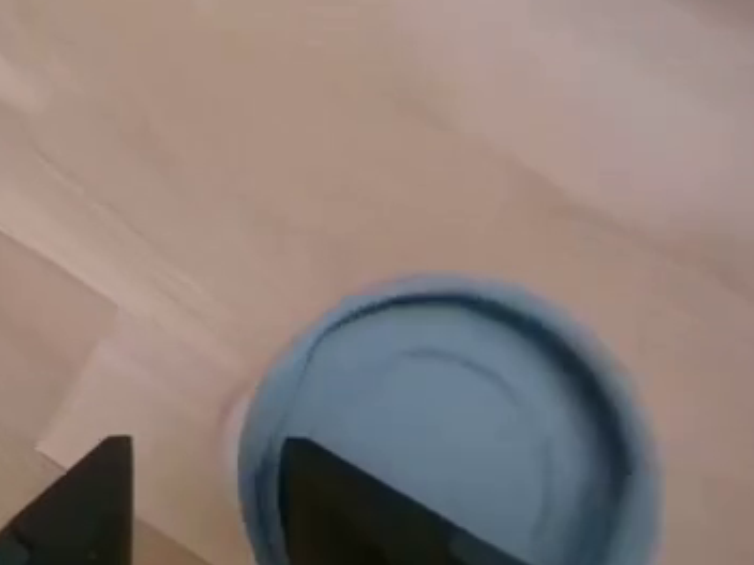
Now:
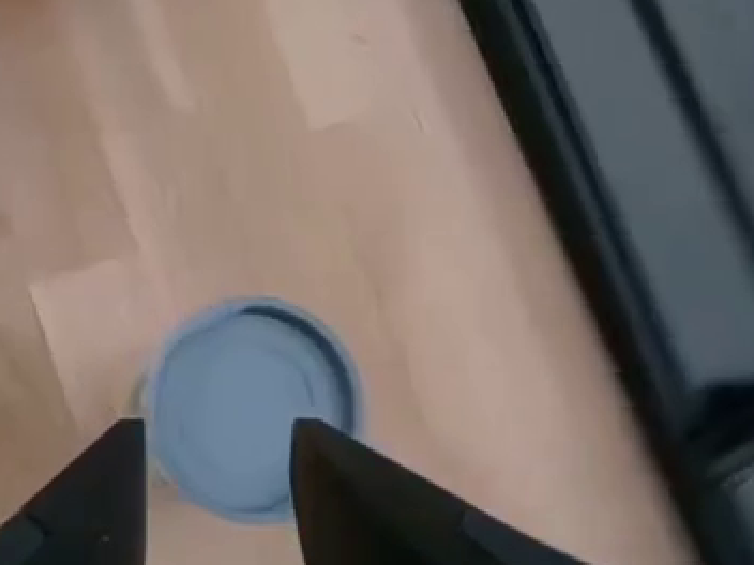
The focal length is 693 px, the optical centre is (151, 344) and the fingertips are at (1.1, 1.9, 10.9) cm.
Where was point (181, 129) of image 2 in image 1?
[74, 135]
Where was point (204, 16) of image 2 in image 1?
out of view
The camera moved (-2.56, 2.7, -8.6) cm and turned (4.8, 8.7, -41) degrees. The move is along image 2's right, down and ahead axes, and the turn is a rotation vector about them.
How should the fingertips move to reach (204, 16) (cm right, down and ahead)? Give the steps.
Same point in image 1: out of view, so can't triangulate
Depth ≈ 31.0 cm
Right of the camera = (x - centre x) · depth / focal length = (204 - 151) · 31.0 / 693 = 2.4 cm
Down from the camera = (y - centre y) · depth / focal length = (16 - 344) · 31.0 / 693 = -14.7 cm
Offset = (right, down, depth) - fingertips = (2.4, -14.7, 31.0) - (1.1, 1.9, 10.9) = (1.3, -16.6, 20.1) cm
Would closing now pinch that exact spot? no
